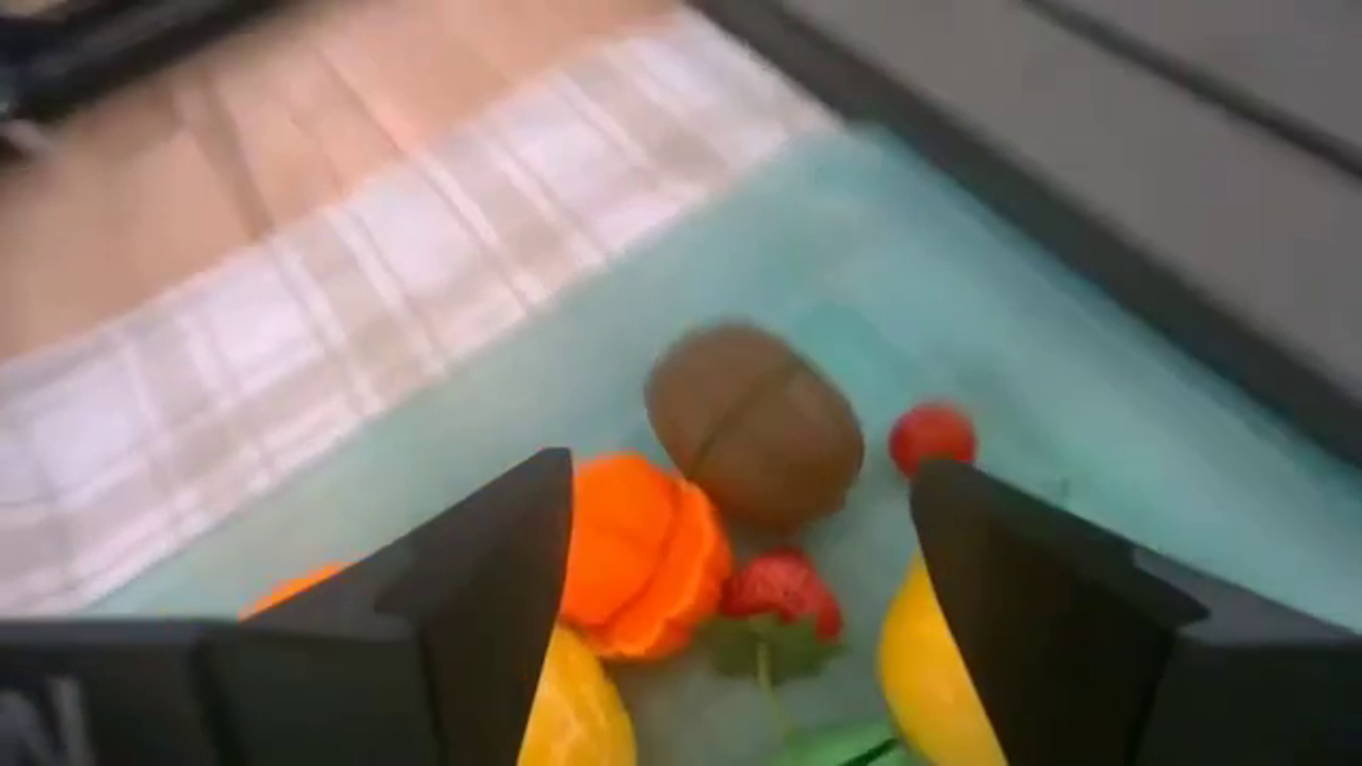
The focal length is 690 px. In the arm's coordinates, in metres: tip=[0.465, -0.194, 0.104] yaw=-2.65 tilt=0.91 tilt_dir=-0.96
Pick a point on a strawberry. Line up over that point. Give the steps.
Strawberry: at (775, 590)
Going straight down, the gripper lands at: (765, 616)
Error right in the picture ~ 0.002 m
Error up in the picture ~ 0.007 m
Picture right, in the arm's axes = (cos(yaw), sin(yaw)) = (cos(-2.65), sin(-2.65)) = (-0.882, -0.472)
Picture up, in the arm's axes = (-sin(yaw), cos(yaw)) = (0.472, -0.882)
Move = error right * picture right + error up * picture up = 0.002 * (-0.882, -0.472) + 0.007 * (0.472, -0.882) = (0.002, -0.007) m
Goal = tip + move = (0.465, -0.194) + (0.002, -0.007) = (0.467, -0.201) m
Length of the move = sqrt(0.002**2 + (-0.007)**2) = 0.007 m
Lined up already (within 0.02 m)? 0.007 < 0.02, so yes
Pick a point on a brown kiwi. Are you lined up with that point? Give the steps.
Brown kiwi: at (758, 426)
Going straight down, the gripper lands at: (765, 616)
Error right in the picture ~ 0.002 m
Error up in the picture ~ 0.041 m
Picture right, in the arm's axes = (cos(yaw), sin(yaw)) = (cos(-2.65), sin(-2.65)) = (-0.882, -0.472)
Picture up, in the arm's axes = (-sin(yaw), cos(yaw)) = (0.472, -0.882)
Move = error right * picture right + error up * picture up = 0.002 * (-0.882, -0.472) + 0.041 * (0.472, -0.882) = (0.018, -0.037) m
Goal = tip + move = (0.465, -0.194) + (0.018, -0.037) = (0.483, -0.231) m
Length of the move = sqrt(0.018**2 + (-0.037)**2) = 0.041 m
Lined up (within 0.02 m)? 0.041 >= 0.02, so no
